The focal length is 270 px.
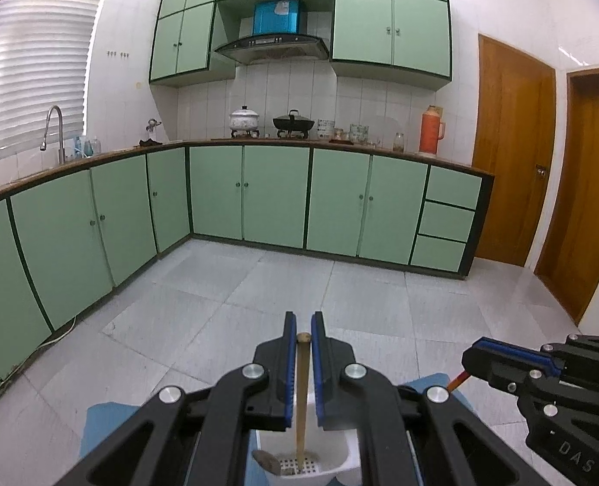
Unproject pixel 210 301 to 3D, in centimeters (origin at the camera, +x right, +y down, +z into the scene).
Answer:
(-46.5, 30.4, 131.8)

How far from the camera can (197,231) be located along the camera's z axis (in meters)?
2.03

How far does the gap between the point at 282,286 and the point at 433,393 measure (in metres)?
1.46

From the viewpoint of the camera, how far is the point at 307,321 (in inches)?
48.39

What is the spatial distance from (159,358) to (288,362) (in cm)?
110.7

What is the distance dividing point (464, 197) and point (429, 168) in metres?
0.30

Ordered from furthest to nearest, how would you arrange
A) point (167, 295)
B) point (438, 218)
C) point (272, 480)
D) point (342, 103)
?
1. point (342, 103)
2. point (438, 218)
3. point (167, 295)
4. point (272, 480)

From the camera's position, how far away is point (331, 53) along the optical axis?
1379 mm

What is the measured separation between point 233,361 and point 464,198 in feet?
5.17

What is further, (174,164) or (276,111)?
(276,111)

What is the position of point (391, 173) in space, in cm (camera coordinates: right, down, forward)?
(55.2, -42.4, 150.4)

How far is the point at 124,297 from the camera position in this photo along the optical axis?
1.26 m

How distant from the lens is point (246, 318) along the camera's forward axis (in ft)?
4.00

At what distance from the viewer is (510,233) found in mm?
1886

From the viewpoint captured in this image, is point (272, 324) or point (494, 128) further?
point (494, 128)

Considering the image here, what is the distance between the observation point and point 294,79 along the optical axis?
1.90 m

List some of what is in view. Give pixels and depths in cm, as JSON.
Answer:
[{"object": "white caddy", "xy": [327, 477], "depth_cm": 14.9}]

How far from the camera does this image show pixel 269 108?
2.04 metres
